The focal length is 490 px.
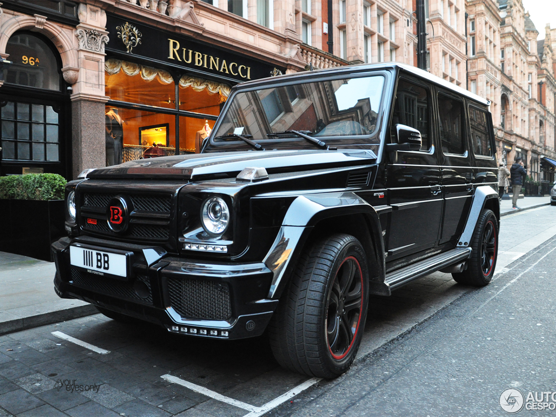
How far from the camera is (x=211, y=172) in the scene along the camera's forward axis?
2753 mm

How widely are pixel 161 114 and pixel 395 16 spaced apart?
1489cm

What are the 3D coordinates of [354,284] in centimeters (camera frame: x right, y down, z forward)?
(50, 49, 318)

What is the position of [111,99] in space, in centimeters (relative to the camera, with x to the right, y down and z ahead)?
(-337, -221, 992)

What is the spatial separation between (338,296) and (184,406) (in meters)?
1.09

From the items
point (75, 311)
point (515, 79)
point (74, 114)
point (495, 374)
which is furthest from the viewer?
point (515, 79)

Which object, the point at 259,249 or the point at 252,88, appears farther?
the point at 252,88

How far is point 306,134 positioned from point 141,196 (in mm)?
1466

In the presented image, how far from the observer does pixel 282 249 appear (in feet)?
8.60

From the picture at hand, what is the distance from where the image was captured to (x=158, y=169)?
2857 mm

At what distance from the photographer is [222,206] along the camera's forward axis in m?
2.54

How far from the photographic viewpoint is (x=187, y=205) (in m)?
2.61

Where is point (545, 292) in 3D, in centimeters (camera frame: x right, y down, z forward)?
(298, 93, 543)

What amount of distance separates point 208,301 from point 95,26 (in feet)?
27.5

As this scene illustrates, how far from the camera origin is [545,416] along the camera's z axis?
8.44ft

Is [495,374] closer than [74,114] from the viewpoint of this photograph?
Yes

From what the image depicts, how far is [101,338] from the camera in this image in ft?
12.5

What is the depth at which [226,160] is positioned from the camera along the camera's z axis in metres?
2.99

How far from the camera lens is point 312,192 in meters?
2.95

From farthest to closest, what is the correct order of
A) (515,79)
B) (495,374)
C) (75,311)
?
(515,79) > (75,311) > (495,374)

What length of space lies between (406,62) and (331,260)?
70.5 ft

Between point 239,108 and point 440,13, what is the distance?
1061 inches

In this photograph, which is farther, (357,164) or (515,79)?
(515,79)
